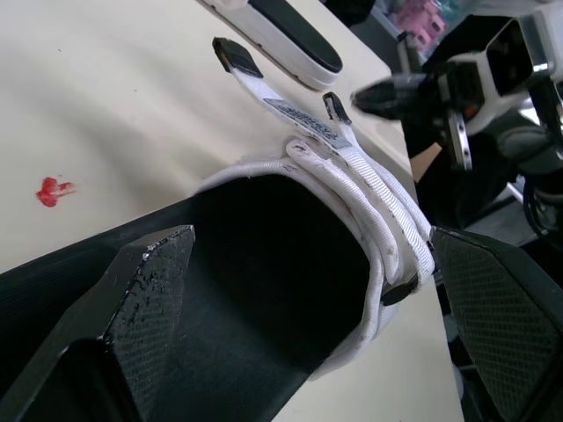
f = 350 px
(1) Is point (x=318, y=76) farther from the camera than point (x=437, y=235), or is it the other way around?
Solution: Point (x=318, y=76).
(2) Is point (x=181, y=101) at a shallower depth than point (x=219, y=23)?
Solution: Yes.
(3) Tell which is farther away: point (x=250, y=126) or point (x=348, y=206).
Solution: Point (x=250, y=126).
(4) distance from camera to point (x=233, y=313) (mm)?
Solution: About 127 millimetres.
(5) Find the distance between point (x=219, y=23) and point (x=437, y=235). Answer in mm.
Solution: About 297 millimetres.
